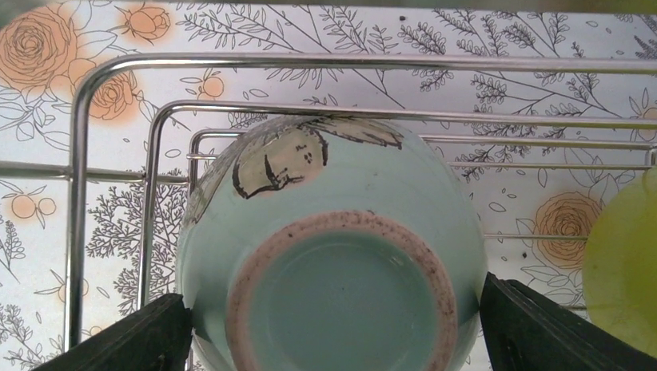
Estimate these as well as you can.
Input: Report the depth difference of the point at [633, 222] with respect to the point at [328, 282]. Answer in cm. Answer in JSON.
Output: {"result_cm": 3.0}
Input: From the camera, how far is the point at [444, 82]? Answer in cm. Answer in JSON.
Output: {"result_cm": 17.0}
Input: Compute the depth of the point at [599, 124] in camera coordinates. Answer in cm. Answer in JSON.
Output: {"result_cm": 12.3}
